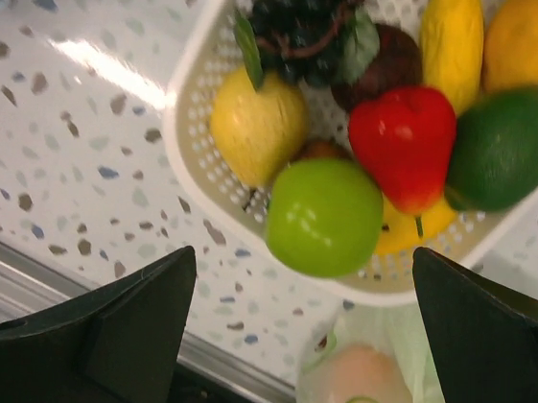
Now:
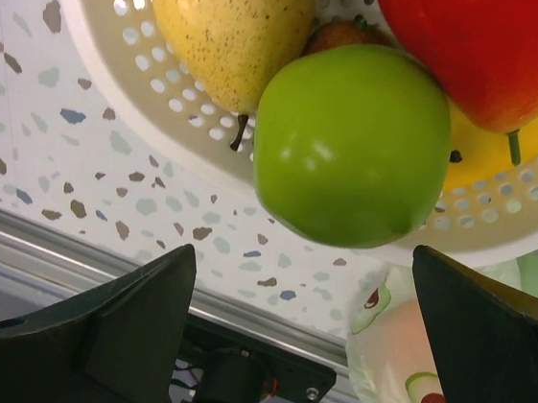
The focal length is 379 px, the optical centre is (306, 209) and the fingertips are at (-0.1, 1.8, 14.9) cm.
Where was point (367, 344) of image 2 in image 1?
[315, 381]
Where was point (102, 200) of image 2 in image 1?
[109, 241]
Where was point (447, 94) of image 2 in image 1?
[381, 190]
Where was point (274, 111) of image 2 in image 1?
[285, 190]
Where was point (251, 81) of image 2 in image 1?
[266, 169]
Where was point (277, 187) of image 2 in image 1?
[283, 234]
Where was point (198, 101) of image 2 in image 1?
[222, 175]
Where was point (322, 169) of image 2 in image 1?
[311, 227]
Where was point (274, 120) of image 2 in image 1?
[286, 195]
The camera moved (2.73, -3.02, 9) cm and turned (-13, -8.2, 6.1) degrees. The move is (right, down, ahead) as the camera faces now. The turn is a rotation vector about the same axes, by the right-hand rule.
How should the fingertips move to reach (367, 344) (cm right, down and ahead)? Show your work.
Match in image 1: (315, 381)
Lens distortion: small
With the camera's turn undone = (315, 381) rotated by (13, 8.2, -6.1) degrees = (380, 283)
Shift in y = 283 - 344 = -61 px
Pixels from centre = 283 - 209 = 74 px
Depth = (focal length * move down - pixels from centre * move ahead) / shift = (379 * (-3.02) - 74 * 9) / (-61) = (-1144.58 - 666) / (-61) = -1810.58 / (-61) = 29.7 cm
Right of the camera = (x - centre x) * depth / focal length = (367 - 306) * 29.7 / 379 = 4.8 cm
Down from the camera = (y - centre y) * depth / focal length = (344 - 209) * 29.7 / 379 = 10.6 cm
From the fingertips = (right, down, depth) - fingertips = (4.8, 10.6, 29.7) - (-0.1, 1.8, 14.9) = (4.9, 8.8, 14.8) cm
Between the fingers? no
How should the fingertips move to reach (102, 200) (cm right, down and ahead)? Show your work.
Match in image 1: (109, 241)
Lens distortion: small
With the camera's turn undone = (109, 241) rotated by (13, 8.2, -6.1) degrees = (173, 172)
Shift in x = 173 - 102 = 71 px
Pixels from centre = 173 - 306 = -133 px
Depth = (focal length * move right - pixels from centre * move ahead) / shift = (379 * 2.73 - (-133) * 9) / 71 = (1034.67 - (-1197)) / 71 = 2231.67 / 71 = 31.4 cm
Right of the camera ~ -17.2 cm
Down from the camera ~ -0.8 cm
From the fingertips = (right, down, depth) - fingertips = (-17.2, -0.8, 31.4) - (-0.1, 1.8, 14.9) = (-17.1, -2.6, 16.5) cm
Between the fingers? no
